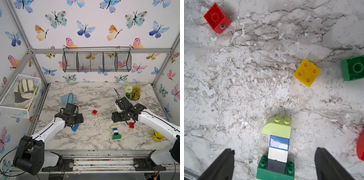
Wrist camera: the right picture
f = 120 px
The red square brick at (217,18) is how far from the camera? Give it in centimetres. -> About 21.2 cm from the camera.
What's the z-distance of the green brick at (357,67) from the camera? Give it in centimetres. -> It's roughly 18.6 cm from the lens.
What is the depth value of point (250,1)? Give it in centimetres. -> It's about 21.7 cm away.
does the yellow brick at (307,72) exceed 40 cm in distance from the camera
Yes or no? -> no
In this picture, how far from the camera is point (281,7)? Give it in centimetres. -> Approximately 20.9 cm.
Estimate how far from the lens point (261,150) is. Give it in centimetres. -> About 23.9 cm.
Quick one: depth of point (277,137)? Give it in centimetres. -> It's 19.7 cm away.
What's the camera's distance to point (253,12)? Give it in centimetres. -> About 21.8 cm from the camera.
